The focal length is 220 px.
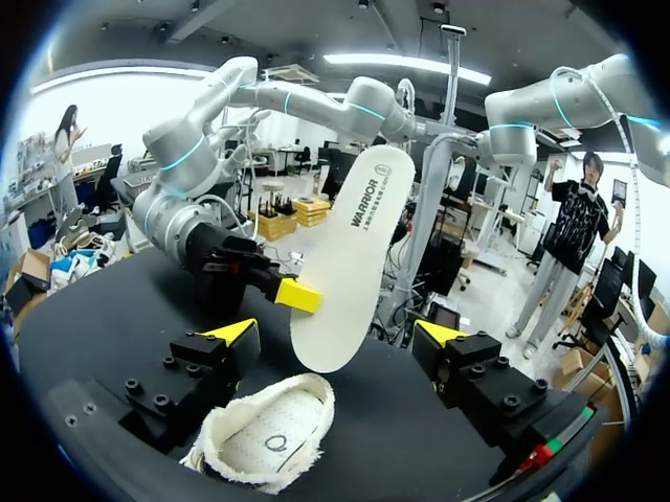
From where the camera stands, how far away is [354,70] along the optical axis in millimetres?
3913

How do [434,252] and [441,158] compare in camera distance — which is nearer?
[441,158]

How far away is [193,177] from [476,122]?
232.71 inches

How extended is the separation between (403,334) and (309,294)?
1.10 metres

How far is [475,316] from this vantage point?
1.64 meters

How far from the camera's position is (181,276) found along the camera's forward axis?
393mm

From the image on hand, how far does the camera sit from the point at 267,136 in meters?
5.16

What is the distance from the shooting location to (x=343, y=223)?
0.22 meters

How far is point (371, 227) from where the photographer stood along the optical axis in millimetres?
213

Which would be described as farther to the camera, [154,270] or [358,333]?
[154,270]

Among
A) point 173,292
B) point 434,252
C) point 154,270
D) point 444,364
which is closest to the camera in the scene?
point 444,364

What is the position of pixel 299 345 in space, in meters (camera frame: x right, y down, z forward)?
(-0.039, 0.105, 0.214)

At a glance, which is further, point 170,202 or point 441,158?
point 441,158

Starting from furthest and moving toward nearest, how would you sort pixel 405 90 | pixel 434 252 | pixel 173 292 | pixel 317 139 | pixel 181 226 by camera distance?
pixel 317 139 > pixel 434 252 > pixel 405 90 > pixel 173 292 > pixel 181 226

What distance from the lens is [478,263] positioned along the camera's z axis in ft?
9.00

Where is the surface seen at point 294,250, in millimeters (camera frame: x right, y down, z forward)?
(-427, 48, 2194)

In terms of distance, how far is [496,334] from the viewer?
1.43 m

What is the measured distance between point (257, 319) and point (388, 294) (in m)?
1.02

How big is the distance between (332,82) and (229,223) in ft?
16.41

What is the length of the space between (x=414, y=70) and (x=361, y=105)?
4196mm

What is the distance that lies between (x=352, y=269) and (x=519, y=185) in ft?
17.37

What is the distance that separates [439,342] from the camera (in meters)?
0.08

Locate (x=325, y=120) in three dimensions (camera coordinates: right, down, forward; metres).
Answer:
(-0.032, -0.331, 0.520)
